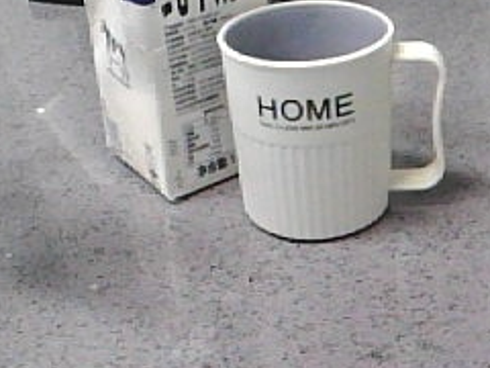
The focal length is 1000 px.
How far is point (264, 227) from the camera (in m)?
0.484
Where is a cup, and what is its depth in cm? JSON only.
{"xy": [286, 72], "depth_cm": 41.6}
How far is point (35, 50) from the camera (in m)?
0.732
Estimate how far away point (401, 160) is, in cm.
53.7
